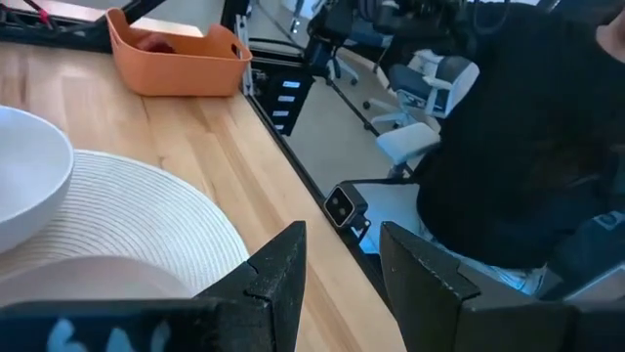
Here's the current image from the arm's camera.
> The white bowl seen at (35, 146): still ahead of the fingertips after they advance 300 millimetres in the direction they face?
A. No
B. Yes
A
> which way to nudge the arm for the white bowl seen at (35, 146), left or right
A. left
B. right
A
